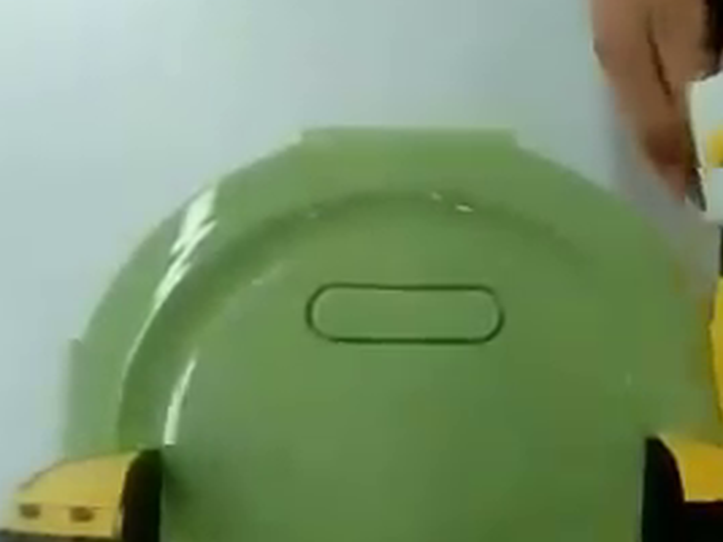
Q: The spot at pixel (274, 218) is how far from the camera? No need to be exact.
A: 13 centimeters.
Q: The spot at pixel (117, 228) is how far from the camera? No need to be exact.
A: 22 centimeters.
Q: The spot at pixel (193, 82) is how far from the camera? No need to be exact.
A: 23 centimeters.
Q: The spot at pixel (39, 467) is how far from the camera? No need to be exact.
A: 19 centimeters.
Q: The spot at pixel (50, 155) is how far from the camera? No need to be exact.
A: 23 centimeters.
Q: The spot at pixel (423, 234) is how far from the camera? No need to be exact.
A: 13 centimeters.
